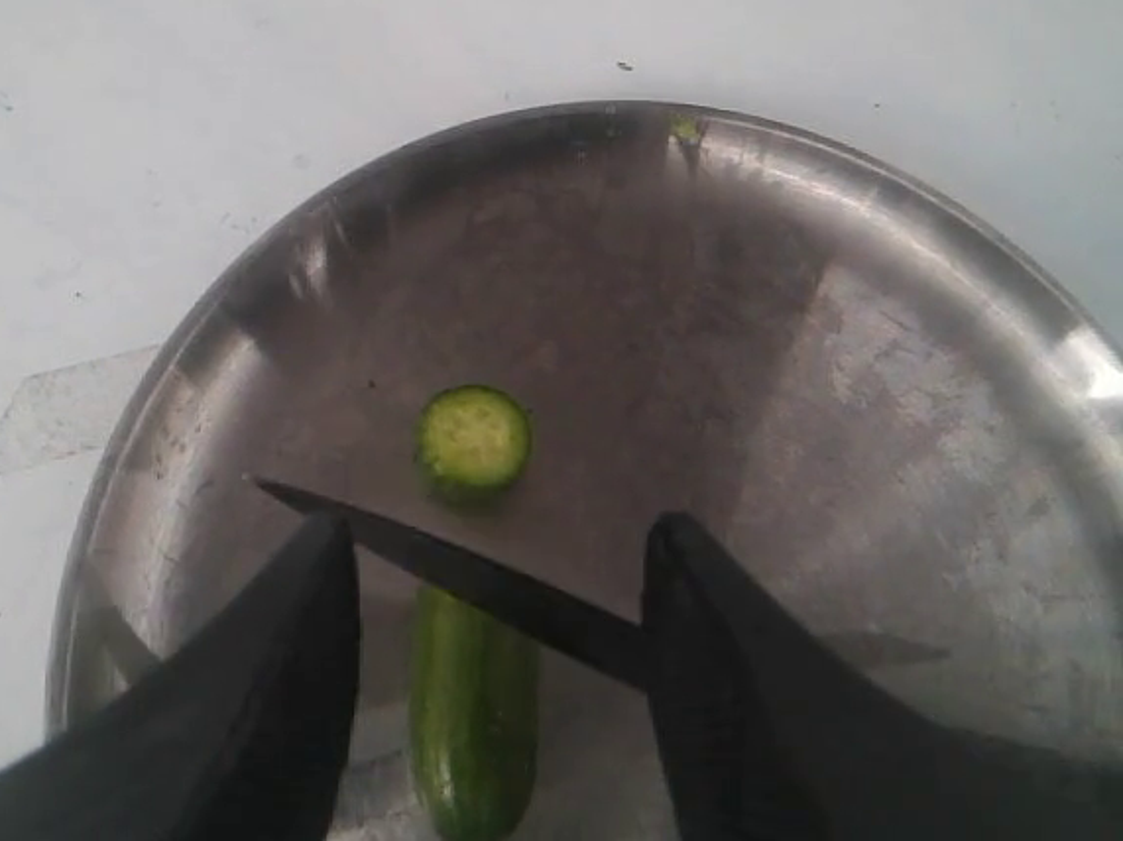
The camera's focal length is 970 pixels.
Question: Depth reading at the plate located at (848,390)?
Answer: Roughly 9.5in.

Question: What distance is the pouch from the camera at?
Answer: I can't find the pouch in this picture.

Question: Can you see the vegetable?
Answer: Yes.

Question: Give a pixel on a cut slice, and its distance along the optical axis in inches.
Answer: (476,441), 8.0in

